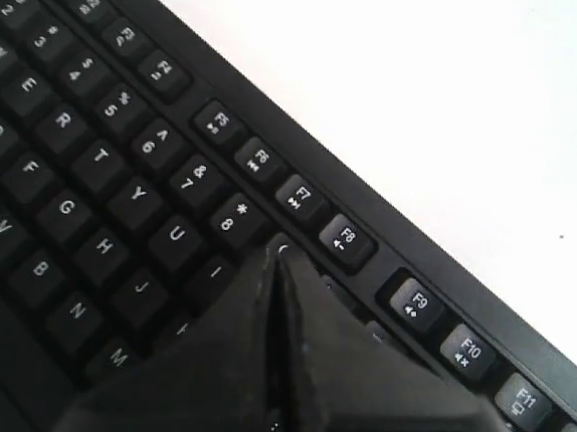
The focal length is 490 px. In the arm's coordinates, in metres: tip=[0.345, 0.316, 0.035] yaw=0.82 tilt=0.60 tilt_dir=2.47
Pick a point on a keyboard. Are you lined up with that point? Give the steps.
Keyboard: at (121, 166)
Where the gripper would land if it went straight down: (276, 305)
Error right in the image ≈ -0.053 m
Error up in the image ≈ 0.044 m
Image right, in the arm's axes = (cos(yaw), sin(yaw)) = (cos(0.82), sin(0.82)) = (0.682, 0.731)
Image up, in the arm's axes = (-sin(yaw), cos(yaw)) = (-0.731, 0.682)
Move = error right × image right + error up × image up = -0.053 × (0.682, 0.731) + 0.044 × (-0.731, 0.682) = (-0.068, -0.009) m
Target = tip + move = (0.345, 0.316) + (-0.068, -0.009) = (0.277, 0.307) m
Length of the move = √((-0.068)² + (-0.009)²) = 0.069 m
Lined up (within 0.02 m)? 0.069 ≥ 0.02, so no
